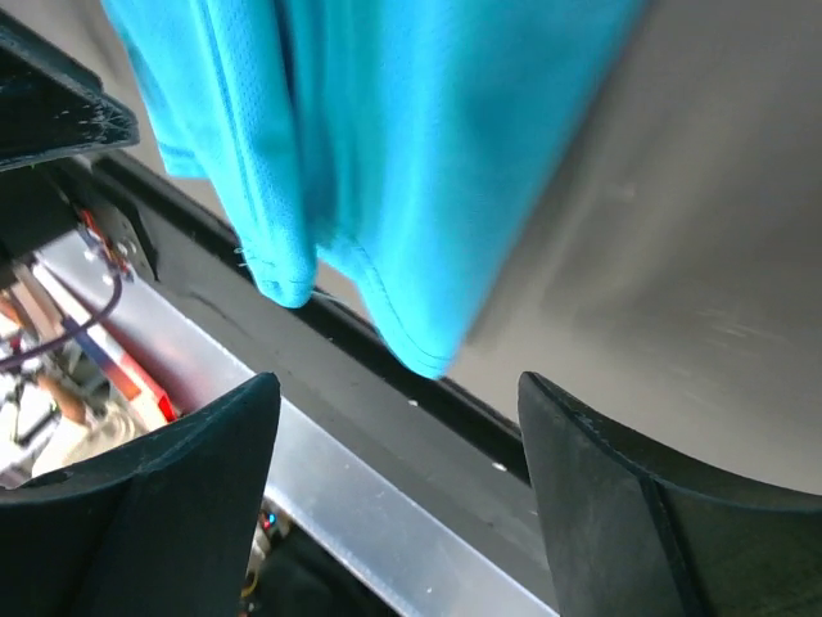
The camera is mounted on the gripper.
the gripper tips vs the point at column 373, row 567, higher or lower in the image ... higher
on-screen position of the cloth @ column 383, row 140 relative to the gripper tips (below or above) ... above
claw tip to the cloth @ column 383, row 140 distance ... 6.8 cm
